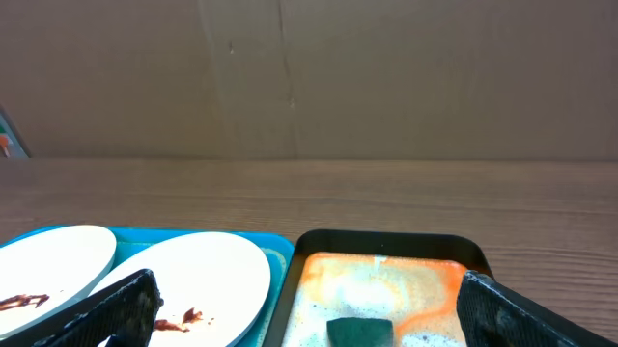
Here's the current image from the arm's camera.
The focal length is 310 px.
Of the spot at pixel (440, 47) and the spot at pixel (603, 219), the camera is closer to the spot at pixel (603, 219).
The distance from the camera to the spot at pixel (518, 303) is 0.07 metres.
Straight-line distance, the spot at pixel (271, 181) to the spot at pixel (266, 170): 0.06 metres.
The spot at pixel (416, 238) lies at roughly 0.35 metres from the camera.
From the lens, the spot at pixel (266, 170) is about 0.62 metres away.
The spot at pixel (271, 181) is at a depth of 0.57 metres.
